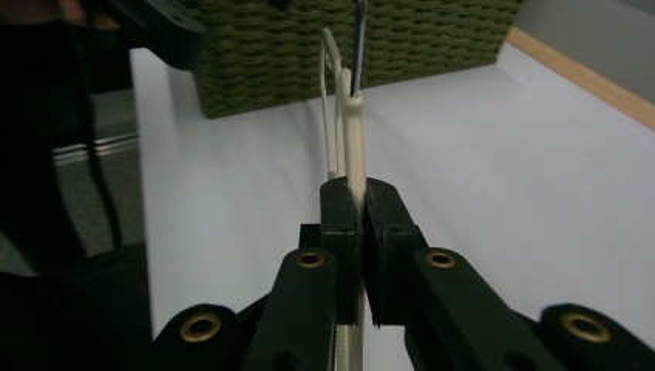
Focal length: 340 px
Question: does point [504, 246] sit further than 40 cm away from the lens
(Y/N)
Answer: N

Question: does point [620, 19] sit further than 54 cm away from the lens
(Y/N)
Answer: Y

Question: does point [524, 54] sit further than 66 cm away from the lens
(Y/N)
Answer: N

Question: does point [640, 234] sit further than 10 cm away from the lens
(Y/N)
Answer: Y

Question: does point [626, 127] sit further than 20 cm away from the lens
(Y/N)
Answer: Y

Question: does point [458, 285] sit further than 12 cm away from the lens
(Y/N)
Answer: N

